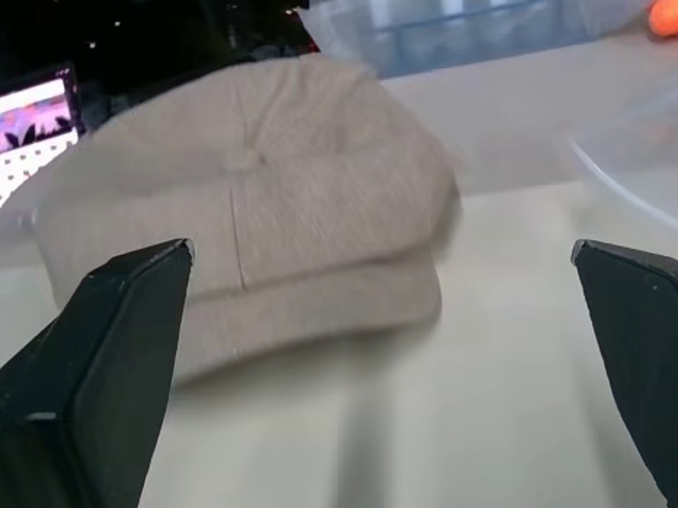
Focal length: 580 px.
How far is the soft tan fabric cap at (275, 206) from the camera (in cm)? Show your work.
Real span ~ 18.0 cm
Endpoints: (46, 262), (447, 165)
Span in pixels = sqrt((447 - 46)**2 + (262 - 165)**2) = 413 px
Depth = focal length * real span / span in pixels = 580 * 18.0 / 413 = 25.3 cm
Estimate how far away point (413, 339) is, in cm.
21.3
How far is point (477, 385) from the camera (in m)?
0.189
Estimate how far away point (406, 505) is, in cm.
15.7
